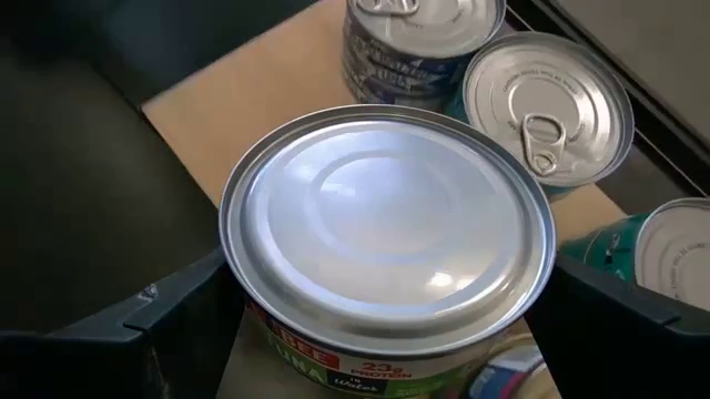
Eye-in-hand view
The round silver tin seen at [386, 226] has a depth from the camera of 9.1 centimeters.
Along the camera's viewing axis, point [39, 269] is 23.5 centimeters out.
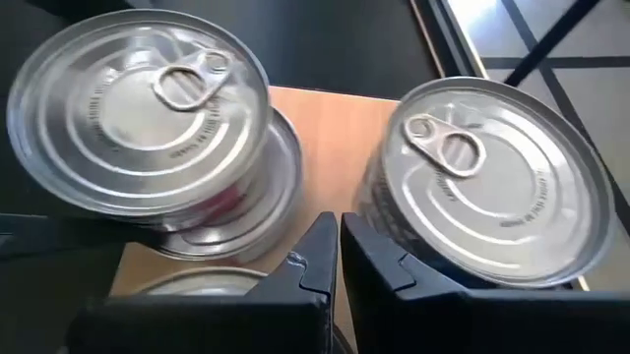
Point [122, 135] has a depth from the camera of 11.8 centimeters.
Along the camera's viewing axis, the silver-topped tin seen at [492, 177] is 12.3 centimeters out.
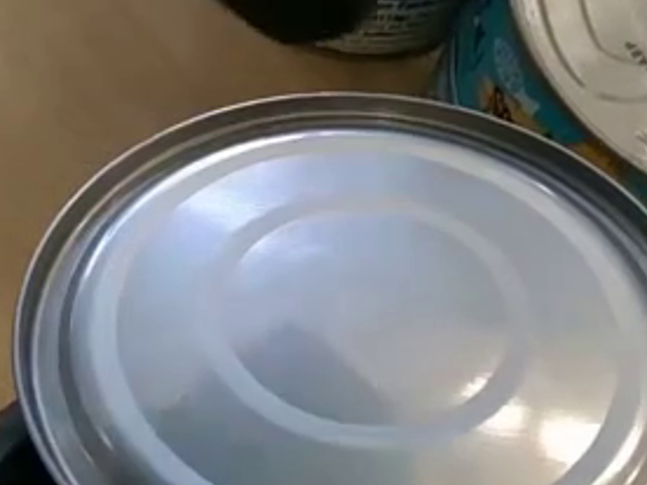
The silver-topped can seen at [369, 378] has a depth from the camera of 8.5 centimeters.
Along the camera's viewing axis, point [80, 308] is 8.8 centimeters out.
